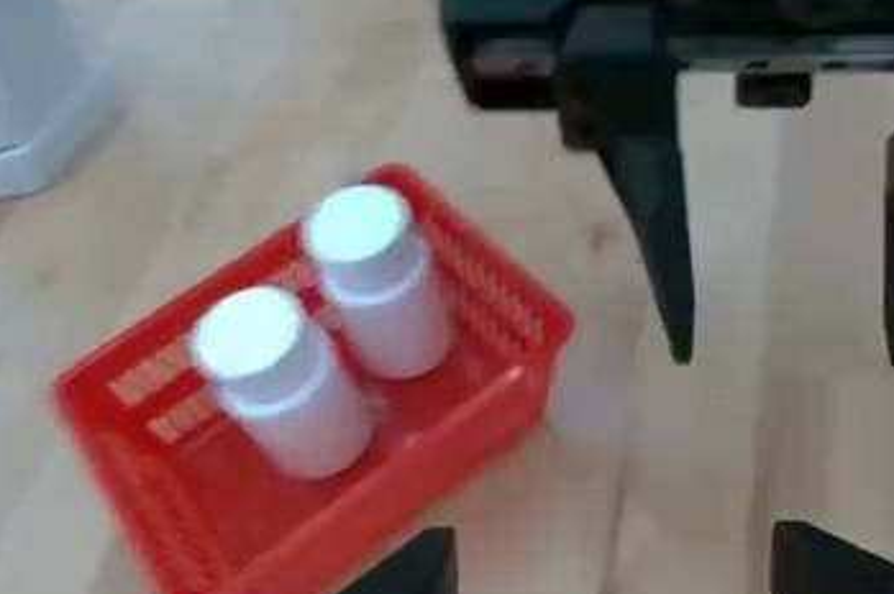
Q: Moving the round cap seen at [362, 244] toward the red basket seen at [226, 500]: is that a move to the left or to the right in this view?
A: Left.
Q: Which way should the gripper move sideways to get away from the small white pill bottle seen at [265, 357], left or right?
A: Right.
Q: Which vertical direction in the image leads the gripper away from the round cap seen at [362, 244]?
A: Down.
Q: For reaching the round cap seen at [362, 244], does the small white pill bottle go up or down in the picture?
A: Up.
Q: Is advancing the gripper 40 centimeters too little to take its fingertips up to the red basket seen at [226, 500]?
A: No.
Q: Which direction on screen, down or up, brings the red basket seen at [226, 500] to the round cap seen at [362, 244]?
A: Up.
